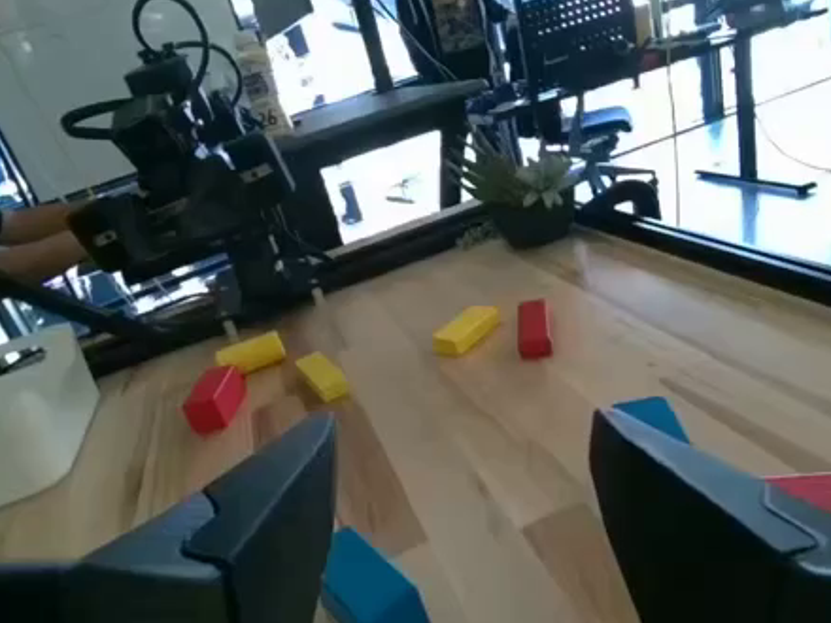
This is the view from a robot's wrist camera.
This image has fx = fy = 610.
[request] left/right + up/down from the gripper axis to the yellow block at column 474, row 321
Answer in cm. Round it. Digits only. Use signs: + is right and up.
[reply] +4, -12
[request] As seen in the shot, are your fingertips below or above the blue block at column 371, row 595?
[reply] above
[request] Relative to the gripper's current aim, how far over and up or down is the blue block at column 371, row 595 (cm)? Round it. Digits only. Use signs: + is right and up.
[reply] -3, -15
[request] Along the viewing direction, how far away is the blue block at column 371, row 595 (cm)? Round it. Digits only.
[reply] 27
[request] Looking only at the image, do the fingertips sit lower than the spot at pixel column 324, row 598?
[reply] no
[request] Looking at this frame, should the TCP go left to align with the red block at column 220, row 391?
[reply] yes
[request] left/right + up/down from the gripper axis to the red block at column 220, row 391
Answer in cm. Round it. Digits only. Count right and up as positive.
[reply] -17, -17
